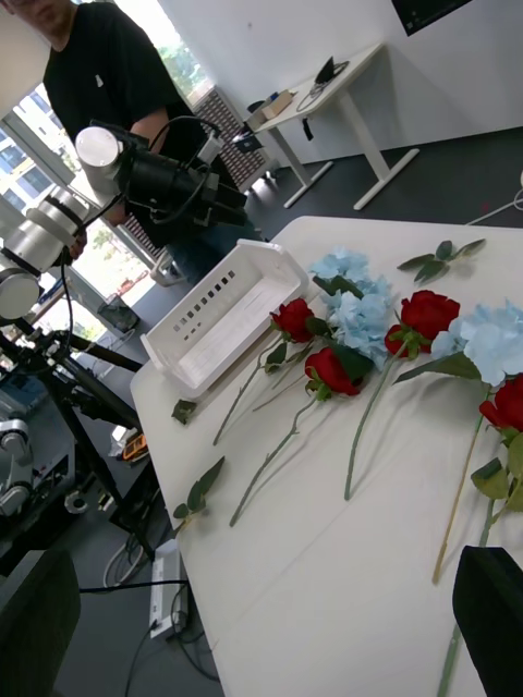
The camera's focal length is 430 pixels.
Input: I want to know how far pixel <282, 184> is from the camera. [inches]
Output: 171.3 inches
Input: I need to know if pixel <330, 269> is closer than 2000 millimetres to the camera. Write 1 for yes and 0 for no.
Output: 1
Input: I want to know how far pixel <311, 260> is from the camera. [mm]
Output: 1051 millimetres
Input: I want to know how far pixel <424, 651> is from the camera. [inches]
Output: 14.8 inches
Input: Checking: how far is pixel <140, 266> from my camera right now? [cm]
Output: 484.0 centimetres
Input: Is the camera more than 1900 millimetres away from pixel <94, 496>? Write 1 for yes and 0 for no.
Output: 1
